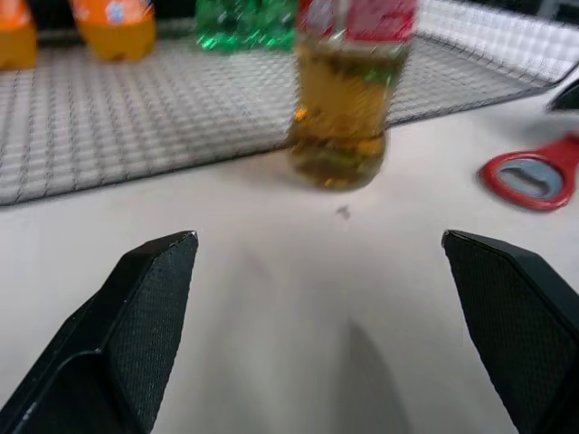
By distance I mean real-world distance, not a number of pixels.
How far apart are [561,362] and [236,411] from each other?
8.0 cm

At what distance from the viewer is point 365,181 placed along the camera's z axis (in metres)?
0.192

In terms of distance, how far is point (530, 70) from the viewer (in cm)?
34.6

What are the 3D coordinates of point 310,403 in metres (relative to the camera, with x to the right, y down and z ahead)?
(0.006, 0.055, 0.105)

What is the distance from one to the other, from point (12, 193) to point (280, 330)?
146 mm

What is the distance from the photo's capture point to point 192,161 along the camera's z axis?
198 millimetres

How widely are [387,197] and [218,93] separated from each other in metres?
0.160

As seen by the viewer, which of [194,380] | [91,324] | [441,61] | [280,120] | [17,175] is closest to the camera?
[91,324]

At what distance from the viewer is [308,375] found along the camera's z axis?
0.365ft

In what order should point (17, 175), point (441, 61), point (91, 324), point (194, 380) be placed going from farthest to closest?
point (441, 61), point (17, 175), point (194, 380), point (91, 324)

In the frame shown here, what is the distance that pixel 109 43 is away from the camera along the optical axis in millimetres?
299

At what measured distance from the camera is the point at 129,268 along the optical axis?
0.237 ft

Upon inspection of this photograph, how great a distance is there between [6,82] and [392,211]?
285mm

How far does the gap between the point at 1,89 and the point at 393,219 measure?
0.280 meters

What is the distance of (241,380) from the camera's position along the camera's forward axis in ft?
0.355

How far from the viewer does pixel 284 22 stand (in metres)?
0.348

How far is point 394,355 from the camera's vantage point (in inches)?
4.60

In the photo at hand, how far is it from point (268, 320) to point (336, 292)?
0.029 meters

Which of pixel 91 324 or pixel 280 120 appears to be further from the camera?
pixel 280 120

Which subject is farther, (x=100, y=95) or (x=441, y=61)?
(x=441, y=61)

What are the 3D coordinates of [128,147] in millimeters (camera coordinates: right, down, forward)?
(-94, -40, 205)

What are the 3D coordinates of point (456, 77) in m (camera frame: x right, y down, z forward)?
(0.152, -0.130, 0.329)

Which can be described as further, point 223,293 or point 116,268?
point 223,293
